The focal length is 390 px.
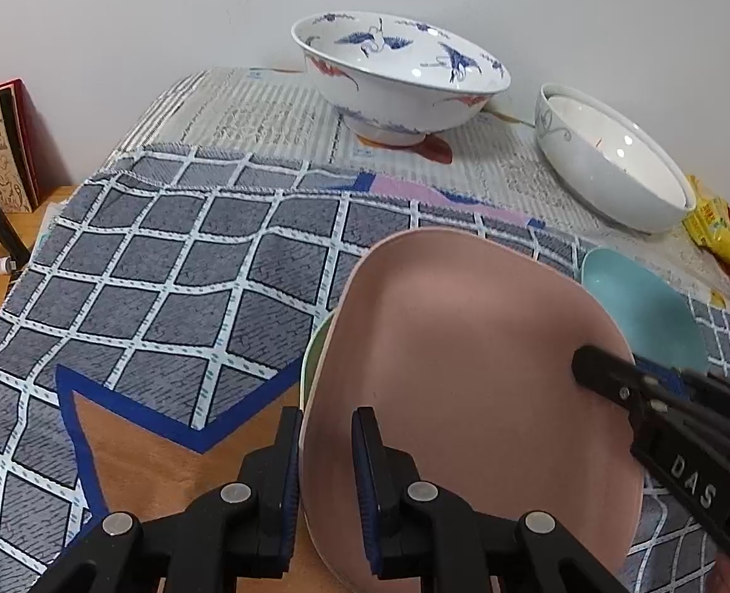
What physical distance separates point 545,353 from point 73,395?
207 millimetres

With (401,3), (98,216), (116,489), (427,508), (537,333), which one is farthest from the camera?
(401,3)

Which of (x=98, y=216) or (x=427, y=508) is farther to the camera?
(x=98, y=216)

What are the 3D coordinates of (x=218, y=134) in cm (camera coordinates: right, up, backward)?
(-11.4, 13.3, -27.6)

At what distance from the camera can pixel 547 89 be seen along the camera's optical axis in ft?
1.075

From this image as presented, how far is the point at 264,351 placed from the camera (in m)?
0.163

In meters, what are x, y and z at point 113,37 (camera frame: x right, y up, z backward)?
(-0.282, 0.316, -0.307)

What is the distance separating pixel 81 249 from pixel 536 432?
0.862 ft

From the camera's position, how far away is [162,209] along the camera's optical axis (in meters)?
0.215

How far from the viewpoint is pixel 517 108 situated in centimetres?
38.9

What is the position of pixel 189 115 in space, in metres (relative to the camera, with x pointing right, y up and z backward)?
(-0.149, 0.163, -0.287)

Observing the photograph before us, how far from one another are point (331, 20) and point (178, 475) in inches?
14.44

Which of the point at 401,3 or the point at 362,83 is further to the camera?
the point at 401,3

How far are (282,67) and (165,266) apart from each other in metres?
0.292

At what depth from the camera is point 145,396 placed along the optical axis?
135 millimetres

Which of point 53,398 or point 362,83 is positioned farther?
point 362,83

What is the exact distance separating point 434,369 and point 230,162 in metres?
0.201

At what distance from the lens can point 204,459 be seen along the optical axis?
0.429 feet

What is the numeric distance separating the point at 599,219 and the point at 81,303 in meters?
0.408

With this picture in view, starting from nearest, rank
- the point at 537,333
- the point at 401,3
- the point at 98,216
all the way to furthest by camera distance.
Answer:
the point at 537,333
the point at 98,216
the point at 401,3

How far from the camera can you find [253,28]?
327mm

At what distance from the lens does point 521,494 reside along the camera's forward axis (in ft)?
0.426

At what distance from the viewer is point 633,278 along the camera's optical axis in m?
0.243
